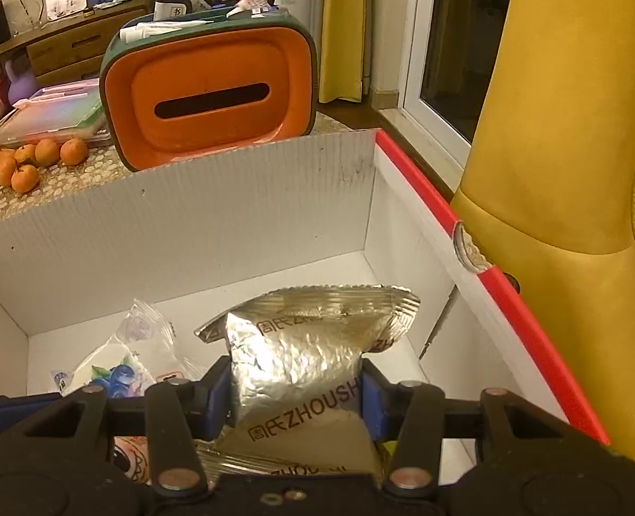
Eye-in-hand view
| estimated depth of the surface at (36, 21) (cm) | 120.7 |
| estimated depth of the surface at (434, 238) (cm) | 19.1 |
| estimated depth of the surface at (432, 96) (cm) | 136.4 |
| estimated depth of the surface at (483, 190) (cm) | 34.1 |
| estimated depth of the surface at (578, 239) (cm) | 28.0 |
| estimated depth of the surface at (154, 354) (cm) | 19.1 |
